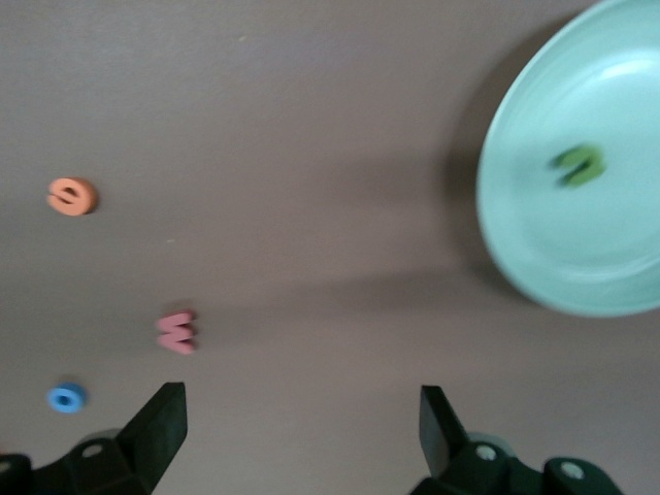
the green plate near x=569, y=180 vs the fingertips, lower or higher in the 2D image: higher
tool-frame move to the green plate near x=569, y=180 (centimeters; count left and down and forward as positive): (-17, -9, 11)
